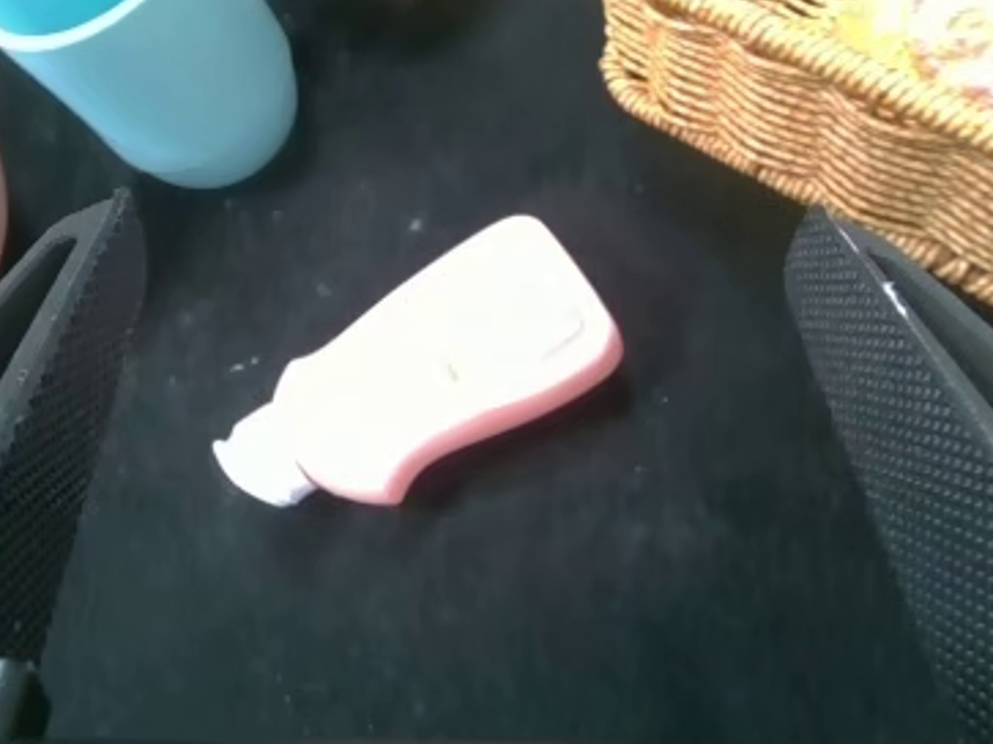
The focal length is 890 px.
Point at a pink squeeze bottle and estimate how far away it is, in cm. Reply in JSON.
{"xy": [488, 343], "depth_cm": 24.1}
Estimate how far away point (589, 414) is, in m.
0.251
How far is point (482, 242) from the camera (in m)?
0.257
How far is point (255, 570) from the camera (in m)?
0.258
